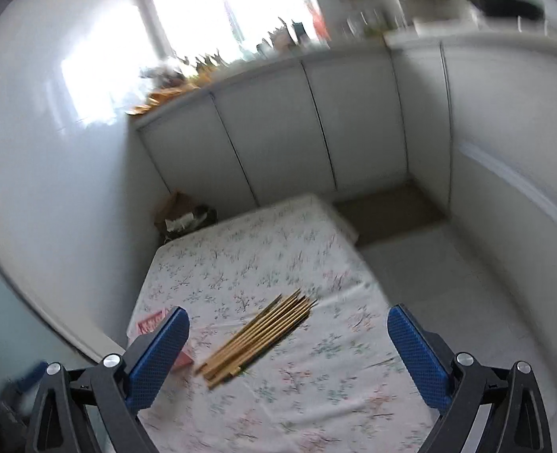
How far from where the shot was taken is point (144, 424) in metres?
0.30

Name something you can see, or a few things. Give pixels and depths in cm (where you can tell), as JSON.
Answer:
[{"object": "table", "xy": [254, 239], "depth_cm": 66.5}, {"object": "holder", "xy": [151, 323]}, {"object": "chopsticks", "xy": [256, 337], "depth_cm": 41.6}]

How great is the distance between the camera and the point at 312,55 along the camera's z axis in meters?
0.83

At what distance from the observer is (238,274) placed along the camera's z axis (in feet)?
1.90

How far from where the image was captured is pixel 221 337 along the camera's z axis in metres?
0.45

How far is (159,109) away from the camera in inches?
35.76

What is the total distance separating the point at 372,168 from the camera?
1.13 metres

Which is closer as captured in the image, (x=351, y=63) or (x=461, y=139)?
(x=461, y=139)

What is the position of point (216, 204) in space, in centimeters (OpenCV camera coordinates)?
(-31.3, -11.4, 120.8)

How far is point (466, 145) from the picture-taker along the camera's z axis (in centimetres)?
57.9

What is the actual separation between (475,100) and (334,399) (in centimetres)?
79.3

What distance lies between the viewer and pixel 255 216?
0.75m

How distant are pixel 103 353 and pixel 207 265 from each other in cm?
37.6

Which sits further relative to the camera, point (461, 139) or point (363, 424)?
point (461, 139)

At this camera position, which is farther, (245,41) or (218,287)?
(245,41)

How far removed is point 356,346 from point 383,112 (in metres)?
1.01

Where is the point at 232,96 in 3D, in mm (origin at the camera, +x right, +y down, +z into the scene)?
(-200, -551, 922)

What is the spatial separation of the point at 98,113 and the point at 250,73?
647 millimetres
